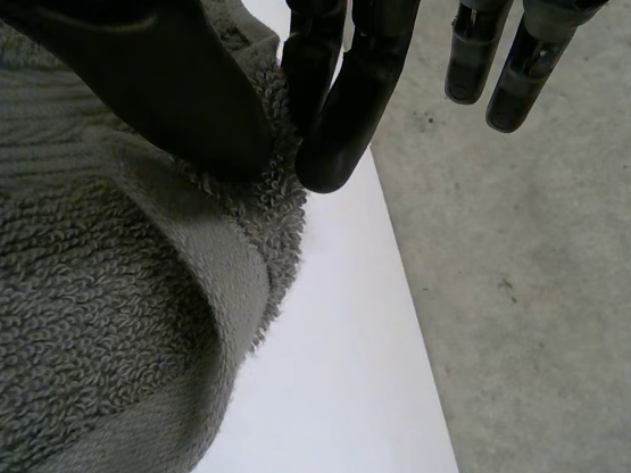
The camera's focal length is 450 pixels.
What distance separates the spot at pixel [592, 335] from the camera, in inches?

Approximately 17.7 inches.

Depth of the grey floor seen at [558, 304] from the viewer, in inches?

Estimated at 18.2 inches.

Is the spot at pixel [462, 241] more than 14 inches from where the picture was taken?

Yes.

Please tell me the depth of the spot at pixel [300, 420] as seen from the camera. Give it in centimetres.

I'd say 26.7 centimetres.

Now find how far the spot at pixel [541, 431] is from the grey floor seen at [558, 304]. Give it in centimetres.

Straight line: 14.1 centimetres.

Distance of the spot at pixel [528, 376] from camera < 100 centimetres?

Yes.

